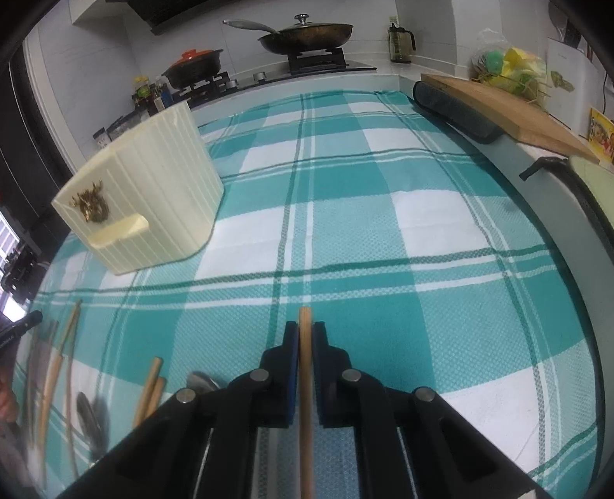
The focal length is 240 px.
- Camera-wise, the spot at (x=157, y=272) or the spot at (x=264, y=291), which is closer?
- The spot at (x=264, y=291) is nearer.
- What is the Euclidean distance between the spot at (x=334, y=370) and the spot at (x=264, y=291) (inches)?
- They're about 3.9in apart.
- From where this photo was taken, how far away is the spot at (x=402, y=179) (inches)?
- The spot at (x=402, y=179) sits about 8.9in away.
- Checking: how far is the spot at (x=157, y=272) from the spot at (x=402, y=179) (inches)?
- I get 10.5in.
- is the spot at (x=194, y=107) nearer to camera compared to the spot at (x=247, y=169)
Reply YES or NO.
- NO.
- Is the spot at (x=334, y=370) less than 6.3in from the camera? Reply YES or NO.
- YES.
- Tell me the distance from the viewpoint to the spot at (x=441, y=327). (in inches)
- Its depth is about 4.9in.
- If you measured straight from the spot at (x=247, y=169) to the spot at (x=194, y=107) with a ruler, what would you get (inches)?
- Estimated: 19.2in.
